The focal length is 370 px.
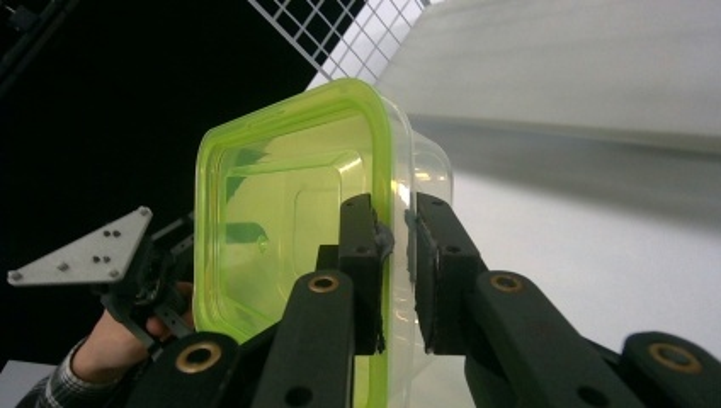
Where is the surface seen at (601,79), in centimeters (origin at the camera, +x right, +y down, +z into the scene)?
(14.9, -7.7, 22.7)

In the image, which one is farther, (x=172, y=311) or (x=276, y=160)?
(x=172, y=311)

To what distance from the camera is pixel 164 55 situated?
993 mm

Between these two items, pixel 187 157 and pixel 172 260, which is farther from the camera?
pixel 187 157

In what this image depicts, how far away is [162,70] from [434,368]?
1077 mm

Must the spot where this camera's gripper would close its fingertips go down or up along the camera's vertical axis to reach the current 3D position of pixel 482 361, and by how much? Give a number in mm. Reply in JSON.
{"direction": "down", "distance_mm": 23}

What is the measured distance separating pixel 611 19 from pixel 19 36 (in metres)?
1.152

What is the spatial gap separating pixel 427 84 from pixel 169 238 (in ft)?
0.907

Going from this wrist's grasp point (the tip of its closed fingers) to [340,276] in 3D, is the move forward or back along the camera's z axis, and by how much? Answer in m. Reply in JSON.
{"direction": "back", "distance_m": 0.037}

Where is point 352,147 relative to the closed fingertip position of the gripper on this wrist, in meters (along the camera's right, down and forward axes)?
(-0.012, -0.034, 0.066)

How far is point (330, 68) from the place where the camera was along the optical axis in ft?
1.801

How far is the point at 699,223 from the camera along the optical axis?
6.78 inches

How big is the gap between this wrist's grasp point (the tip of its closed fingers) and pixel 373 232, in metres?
0.024

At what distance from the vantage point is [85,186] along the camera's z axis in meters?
0.985

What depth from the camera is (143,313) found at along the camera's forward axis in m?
0.298

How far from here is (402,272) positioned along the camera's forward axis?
3.89 inches

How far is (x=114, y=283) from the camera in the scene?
271mm

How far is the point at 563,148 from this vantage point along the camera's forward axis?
0.776ft

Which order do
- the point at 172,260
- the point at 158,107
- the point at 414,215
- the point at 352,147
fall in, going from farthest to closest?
the point at 158,107 > the point at 172,260 > the point at 352,147 > the point at 414,215

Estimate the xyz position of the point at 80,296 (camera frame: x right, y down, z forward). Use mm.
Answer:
(-807, 270, 1061)

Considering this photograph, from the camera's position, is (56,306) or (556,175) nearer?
(556,175)

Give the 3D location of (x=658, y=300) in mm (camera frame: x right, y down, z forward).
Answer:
(137, 44, 168)

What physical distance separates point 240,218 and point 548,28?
10.46 inches

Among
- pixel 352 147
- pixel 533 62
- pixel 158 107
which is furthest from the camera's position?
pixel 158 107

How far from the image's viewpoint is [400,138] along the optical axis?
12.3cm

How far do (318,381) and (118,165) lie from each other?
1175 mm

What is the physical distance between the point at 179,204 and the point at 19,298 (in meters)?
0.459
